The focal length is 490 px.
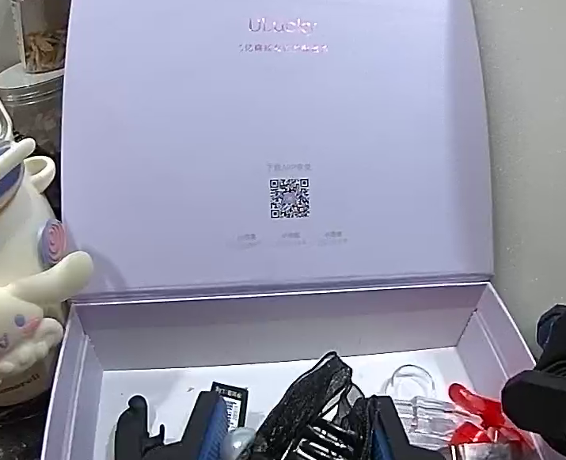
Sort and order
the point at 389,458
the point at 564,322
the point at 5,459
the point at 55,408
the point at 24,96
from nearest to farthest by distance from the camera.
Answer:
the point at 389,458
the point at 564,322
the point at 55,408
the point at 5,459
the point at 24,96

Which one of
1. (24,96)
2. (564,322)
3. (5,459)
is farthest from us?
(24,96)

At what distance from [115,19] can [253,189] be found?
0.117 metres

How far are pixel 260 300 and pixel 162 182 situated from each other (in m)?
0.074

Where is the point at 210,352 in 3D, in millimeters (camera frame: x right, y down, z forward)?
(-39, 66, 254)

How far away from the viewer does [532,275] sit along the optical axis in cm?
25.9

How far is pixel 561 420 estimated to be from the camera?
0.103 metres

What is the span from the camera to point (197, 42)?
230mm

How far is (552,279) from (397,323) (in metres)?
0.098

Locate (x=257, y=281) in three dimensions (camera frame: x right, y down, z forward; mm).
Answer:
(-12, 25, 233)

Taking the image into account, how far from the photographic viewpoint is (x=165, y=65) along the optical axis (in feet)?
0.749

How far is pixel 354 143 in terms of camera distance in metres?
0.239

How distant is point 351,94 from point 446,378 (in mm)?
167

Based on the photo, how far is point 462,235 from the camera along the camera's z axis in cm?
24.6

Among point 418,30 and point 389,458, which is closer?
point 389,458

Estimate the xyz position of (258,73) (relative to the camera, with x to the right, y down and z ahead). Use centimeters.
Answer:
(-1.2, -7.8, 23.4)

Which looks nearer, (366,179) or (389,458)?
(389,458)

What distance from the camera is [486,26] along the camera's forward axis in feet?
0.812

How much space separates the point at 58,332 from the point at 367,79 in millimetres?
196

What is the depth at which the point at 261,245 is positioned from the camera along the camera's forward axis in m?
0.233

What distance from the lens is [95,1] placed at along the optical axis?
8.84 inches

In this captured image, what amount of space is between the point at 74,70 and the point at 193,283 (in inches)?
4.94
